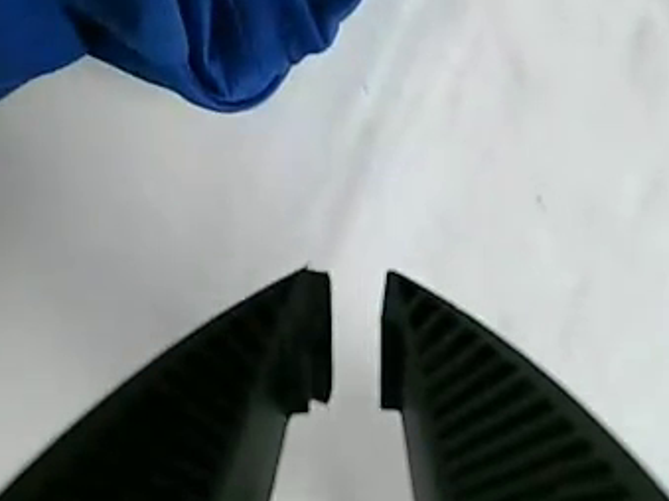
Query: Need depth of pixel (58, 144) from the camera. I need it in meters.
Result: Approx. 0.215 meters.
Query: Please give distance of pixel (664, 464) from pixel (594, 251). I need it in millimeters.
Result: Approx. 77 millimeters.
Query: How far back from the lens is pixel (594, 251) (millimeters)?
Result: Approx. 226 millimeters.
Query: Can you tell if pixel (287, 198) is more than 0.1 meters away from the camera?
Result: Yes.
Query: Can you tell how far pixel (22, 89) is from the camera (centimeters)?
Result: Approx. 20.9 centimeters.
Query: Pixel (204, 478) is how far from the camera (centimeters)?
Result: Approx. 9.3 centimeters.
